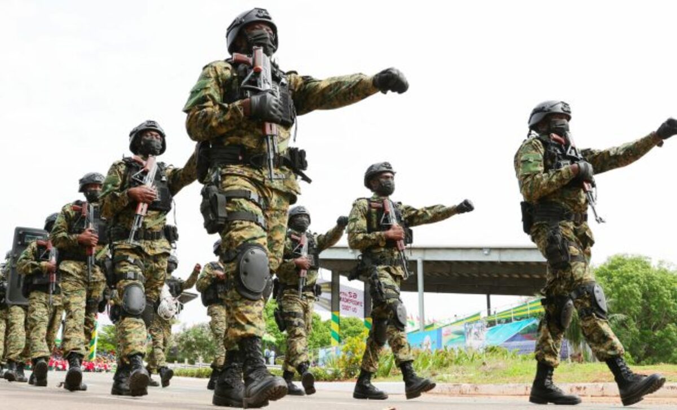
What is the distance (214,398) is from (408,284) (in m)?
30.5

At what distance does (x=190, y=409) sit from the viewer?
404cm

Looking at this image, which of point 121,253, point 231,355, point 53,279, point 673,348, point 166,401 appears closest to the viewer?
point 231,355

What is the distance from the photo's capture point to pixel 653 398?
748 cm

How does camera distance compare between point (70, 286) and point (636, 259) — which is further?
point (636, 259)

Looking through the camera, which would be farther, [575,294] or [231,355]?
[575,294]

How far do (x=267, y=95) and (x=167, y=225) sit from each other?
3.06 m

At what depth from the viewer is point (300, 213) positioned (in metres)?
10.4

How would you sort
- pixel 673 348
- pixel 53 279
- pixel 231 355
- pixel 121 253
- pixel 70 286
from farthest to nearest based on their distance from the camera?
pixel 673 348 → pixel 53 279 → pixel 70 286 → pixel 121 253 → pixel 231 355

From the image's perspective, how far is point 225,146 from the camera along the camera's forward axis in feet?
14.5

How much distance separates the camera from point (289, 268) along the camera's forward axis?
32.1ft

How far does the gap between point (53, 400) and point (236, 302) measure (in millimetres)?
1638

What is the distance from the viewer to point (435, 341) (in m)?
19.9

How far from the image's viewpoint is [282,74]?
474 centimetres

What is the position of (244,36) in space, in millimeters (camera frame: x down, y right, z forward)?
(-1130, -629, 4793)

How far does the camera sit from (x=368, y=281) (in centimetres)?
768

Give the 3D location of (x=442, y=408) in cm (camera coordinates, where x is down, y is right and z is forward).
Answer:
(152, 78, 534)

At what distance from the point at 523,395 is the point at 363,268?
8.90 ft

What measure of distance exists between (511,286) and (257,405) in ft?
106

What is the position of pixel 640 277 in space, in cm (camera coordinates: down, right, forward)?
(453, 1893, 4491)

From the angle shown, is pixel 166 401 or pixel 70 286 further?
pixel 70 286

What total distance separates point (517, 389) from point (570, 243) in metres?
3.87

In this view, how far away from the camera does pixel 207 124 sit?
14.1 ft
